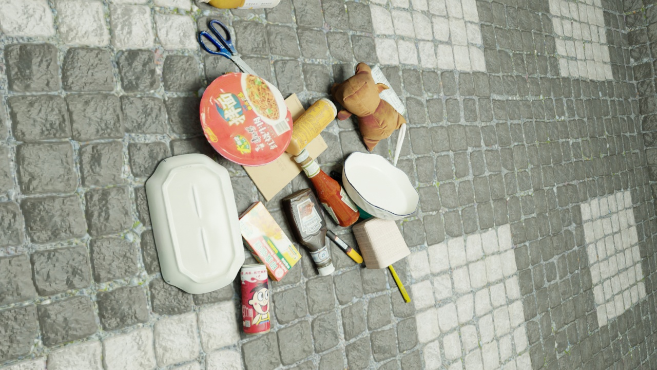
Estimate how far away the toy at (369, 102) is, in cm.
114.6
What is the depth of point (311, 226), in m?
1.021
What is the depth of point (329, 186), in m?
1.038
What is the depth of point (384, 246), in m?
1.077
